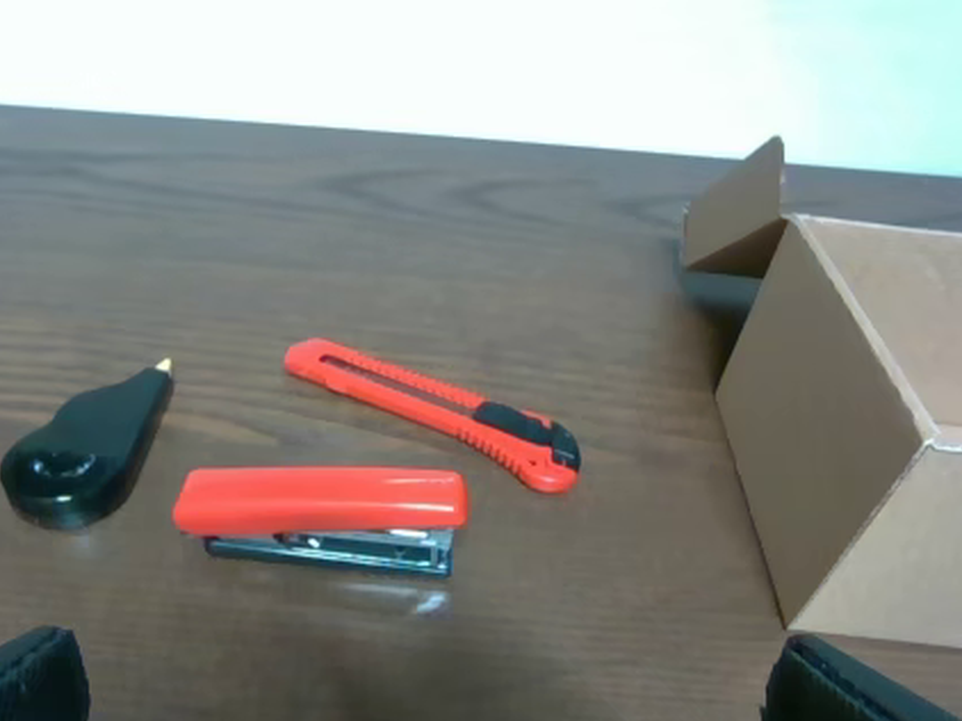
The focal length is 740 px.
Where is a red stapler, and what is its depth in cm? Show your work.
Position in the image: (349, 516)
Edges: (179, 500), (461, 525)
Apparent size = √((461 - 179)² + (525 - 500)²) = 283 px
Real size ≈ 10.0 cm
Depth = focal length · real size / apparent size = 740 · 10.0 / 283 = 26.1 cm
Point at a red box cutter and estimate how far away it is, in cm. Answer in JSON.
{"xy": [520, 436], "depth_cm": 31.9}
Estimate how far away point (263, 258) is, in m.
0.434
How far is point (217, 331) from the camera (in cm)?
37.9
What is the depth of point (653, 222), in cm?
50.4
